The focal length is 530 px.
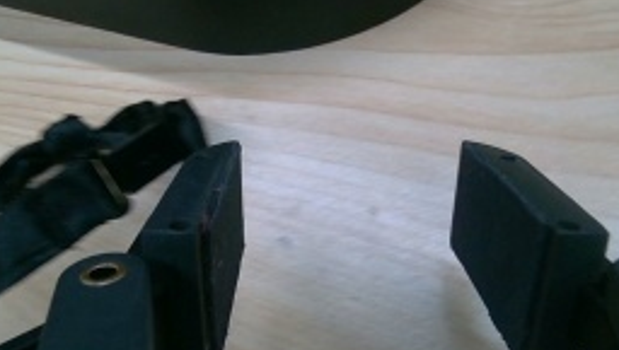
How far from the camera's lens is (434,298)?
0.383ft

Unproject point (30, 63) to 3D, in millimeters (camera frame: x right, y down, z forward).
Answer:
(-96, -38, 178)

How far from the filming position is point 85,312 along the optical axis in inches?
2.36

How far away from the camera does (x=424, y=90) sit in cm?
14.6

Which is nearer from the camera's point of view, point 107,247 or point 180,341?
point 180,341

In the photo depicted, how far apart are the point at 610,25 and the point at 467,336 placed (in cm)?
10.0

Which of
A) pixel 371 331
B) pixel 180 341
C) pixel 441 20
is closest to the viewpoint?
pixel 180 341

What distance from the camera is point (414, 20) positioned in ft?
0.527

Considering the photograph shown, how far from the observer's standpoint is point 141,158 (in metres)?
0.130

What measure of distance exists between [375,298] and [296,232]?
0.025m

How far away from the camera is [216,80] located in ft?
0.527

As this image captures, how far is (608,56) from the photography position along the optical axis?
143 millimetres

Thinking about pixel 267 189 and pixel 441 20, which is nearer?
pixel 267 189

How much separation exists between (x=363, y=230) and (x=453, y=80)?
0.052 metres

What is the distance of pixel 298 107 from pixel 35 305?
0.280 ft

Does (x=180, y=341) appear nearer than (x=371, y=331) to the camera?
Yes

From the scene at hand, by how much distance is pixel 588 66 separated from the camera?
0.142 m

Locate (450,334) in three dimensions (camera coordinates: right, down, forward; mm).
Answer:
(30, 34, 112)

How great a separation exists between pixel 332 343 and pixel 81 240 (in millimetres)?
65

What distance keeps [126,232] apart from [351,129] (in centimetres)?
6.4

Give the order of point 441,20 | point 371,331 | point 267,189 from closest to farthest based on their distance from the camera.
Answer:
point 371,331 < point 267,189 < point 441,20

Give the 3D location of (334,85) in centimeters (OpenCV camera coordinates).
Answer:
(0.7, -2.6, 15.2)

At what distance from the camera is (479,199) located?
0.295 ft
